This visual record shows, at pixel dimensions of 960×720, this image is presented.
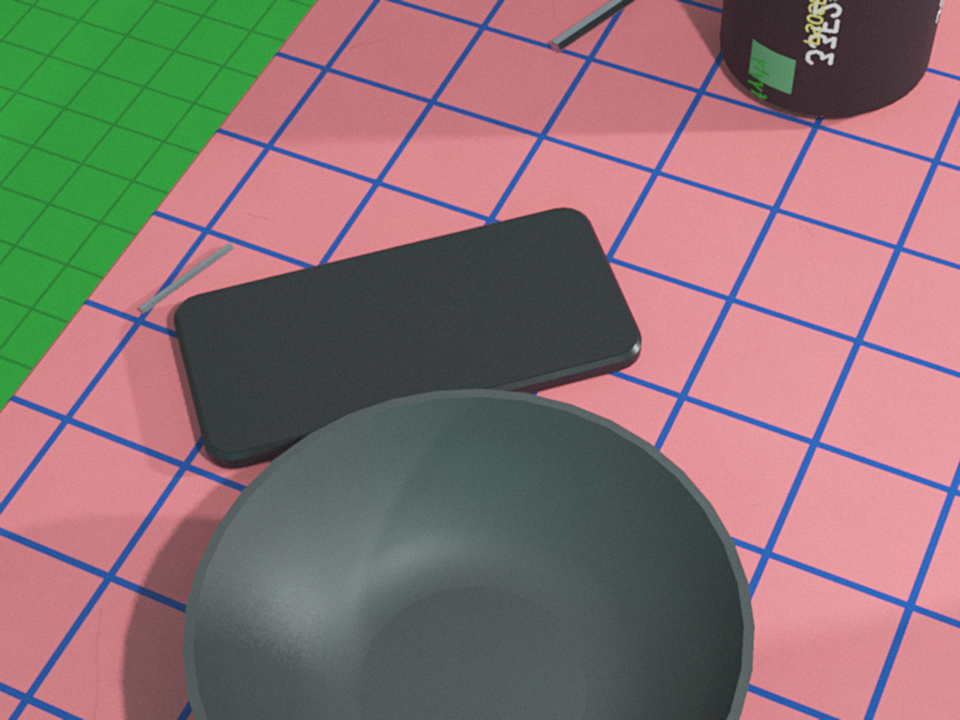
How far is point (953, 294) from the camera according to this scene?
24.26 inches

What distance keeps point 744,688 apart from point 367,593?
0.408 ft

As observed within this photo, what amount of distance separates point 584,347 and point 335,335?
8.4 cm

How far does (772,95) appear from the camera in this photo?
2.176 feet

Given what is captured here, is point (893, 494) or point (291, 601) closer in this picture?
point (291, 601)

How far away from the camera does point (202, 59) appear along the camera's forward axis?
1.896 meters

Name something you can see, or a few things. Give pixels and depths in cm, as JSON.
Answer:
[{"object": "phone", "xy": [402, 330], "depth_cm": 60.3}]

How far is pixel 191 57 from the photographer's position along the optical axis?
6.230 ft

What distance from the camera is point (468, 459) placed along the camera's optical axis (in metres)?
0.548

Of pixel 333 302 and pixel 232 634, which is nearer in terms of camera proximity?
pixel 232 634

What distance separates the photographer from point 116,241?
174.3 centimetres

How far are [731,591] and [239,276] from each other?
22.3 centimetres

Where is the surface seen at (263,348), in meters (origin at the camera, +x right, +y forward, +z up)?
(-0.072, 0.600, 0.004)

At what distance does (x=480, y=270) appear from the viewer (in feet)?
2.028

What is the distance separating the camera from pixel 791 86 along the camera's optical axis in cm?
65.5

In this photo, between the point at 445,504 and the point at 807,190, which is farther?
the point at 807,190

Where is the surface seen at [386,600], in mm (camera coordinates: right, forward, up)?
(-28, 544, -73)

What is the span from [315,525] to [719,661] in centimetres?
12.7
